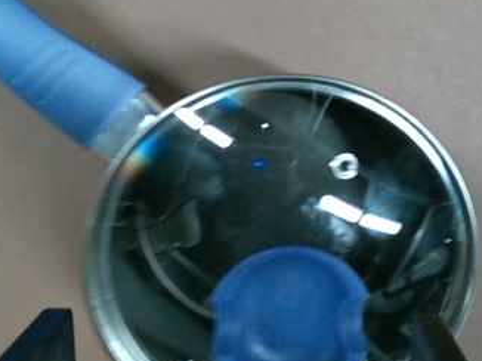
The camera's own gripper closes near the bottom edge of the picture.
How far in front of the end effector tip, along its axis, is the blue lid knob seen at 290,341?
1.5 inches
The blue lid knob seen at 290,341 is on the left or the right of the end effector?
Right
